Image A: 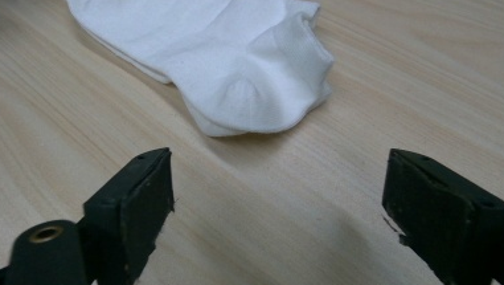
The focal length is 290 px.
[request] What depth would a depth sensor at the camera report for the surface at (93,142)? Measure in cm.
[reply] 13.9 centimetres.
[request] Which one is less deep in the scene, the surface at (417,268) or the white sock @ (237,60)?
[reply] The surface at (417,268).
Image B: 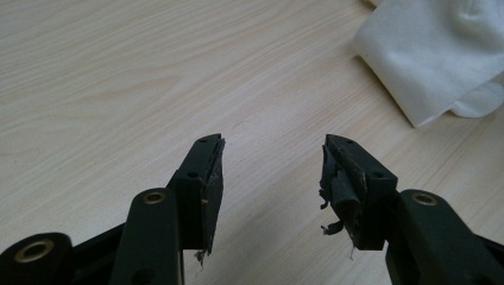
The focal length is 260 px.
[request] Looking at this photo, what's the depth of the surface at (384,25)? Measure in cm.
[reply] 18.1 centimetres.
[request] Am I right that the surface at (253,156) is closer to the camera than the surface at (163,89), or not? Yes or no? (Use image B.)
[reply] Yes.
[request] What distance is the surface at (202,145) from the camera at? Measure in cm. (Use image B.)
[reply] 9.6 centimetres.
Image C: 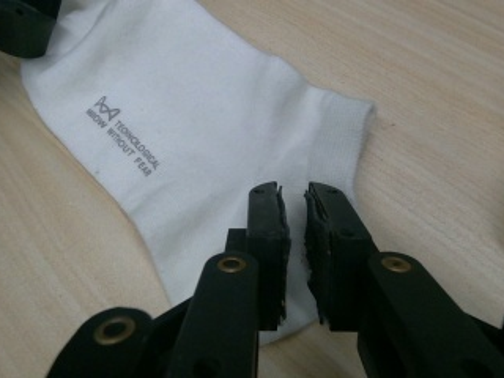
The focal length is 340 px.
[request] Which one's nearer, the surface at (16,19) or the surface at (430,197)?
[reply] The surface at (430,197).
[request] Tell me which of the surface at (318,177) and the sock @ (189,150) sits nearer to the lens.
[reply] The surface at (318,177).
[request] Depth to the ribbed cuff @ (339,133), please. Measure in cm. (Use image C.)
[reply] 12.1 centimetres.
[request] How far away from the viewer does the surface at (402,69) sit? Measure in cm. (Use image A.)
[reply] 15.6 centimetres.
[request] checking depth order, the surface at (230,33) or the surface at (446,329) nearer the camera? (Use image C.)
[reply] The surface at (446,329).
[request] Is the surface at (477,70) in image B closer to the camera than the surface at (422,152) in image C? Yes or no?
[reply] No.
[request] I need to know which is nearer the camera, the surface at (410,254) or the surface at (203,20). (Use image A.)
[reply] The surface at (410,254).
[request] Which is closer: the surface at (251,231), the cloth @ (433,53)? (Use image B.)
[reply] The surface at (251,231).
